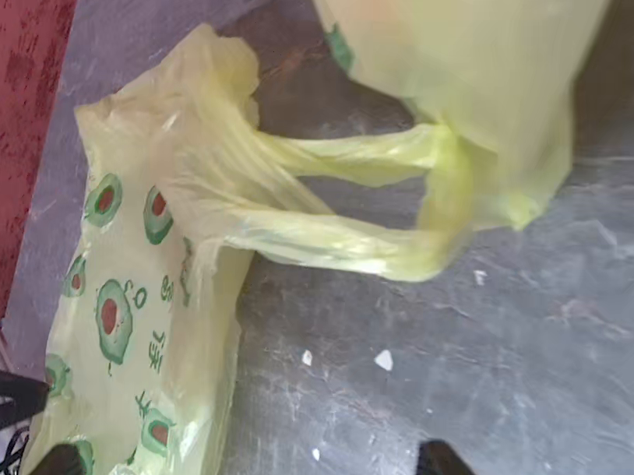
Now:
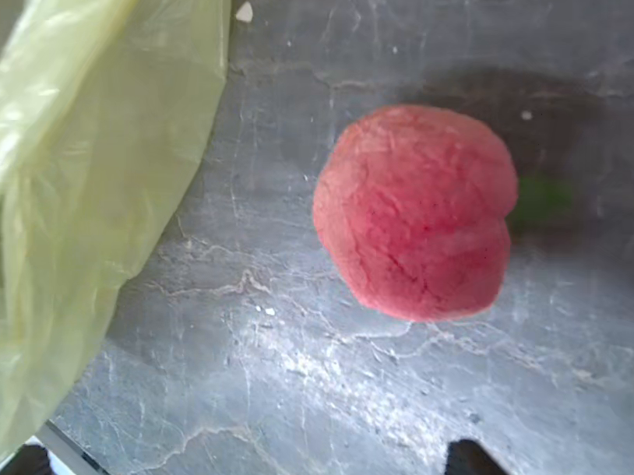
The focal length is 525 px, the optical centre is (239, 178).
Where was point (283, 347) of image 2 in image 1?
out of view
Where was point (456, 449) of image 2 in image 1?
on the gripper
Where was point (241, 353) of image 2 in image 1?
out of view
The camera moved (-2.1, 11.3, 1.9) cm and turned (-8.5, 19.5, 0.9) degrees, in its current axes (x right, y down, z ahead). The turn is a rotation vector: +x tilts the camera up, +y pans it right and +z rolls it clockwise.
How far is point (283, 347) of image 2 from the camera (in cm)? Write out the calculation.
Match in image 1: out of view, so can't triangulate
Depth ≈ 23.2 cm
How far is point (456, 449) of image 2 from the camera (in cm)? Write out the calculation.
Match in image 1: it moves with the camera, so can't triangulate
Depth ≈ 9.6 cm
